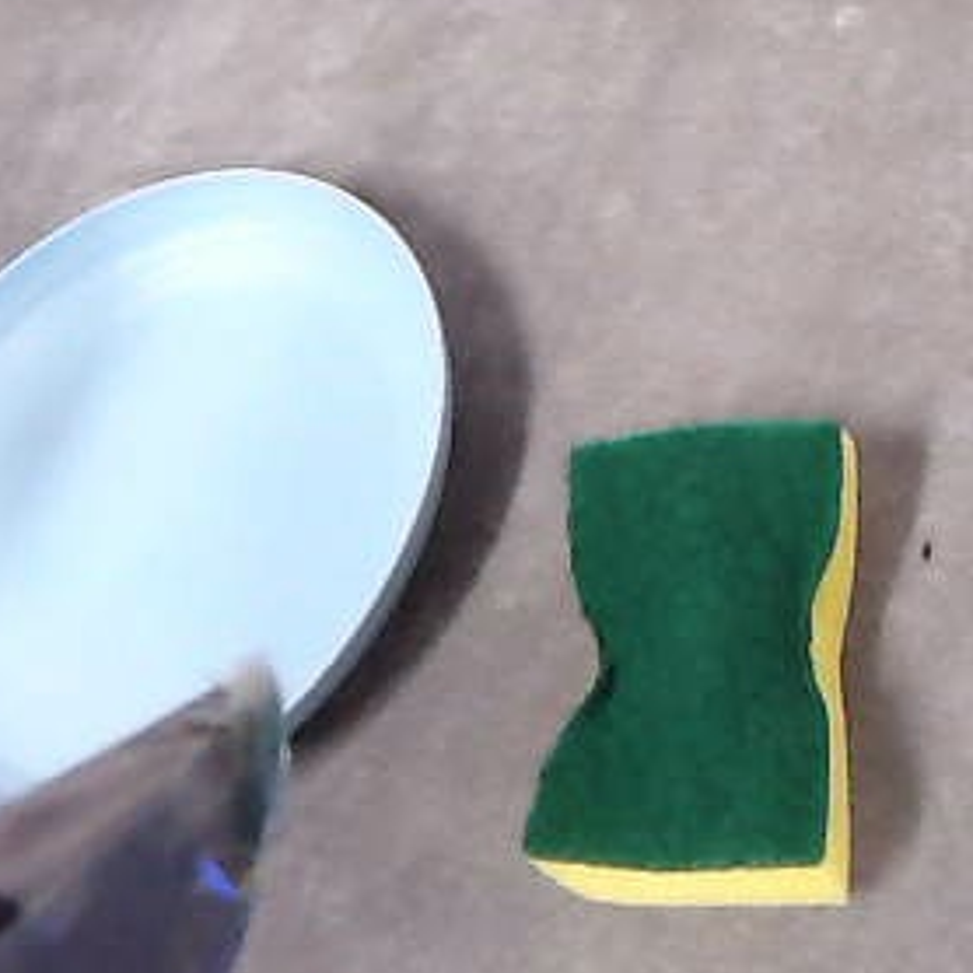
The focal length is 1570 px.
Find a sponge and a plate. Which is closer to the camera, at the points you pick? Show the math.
Sponge: pixel (701, 771), depth ≈ 32.2 cm
Plate: pixel (155, 463), depth ≈ 45.4 cm
Depths: 32.2 < 45.4
Answer: sponge
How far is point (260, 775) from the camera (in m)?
0.123
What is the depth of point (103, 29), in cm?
57.4
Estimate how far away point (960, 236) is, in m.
0.401
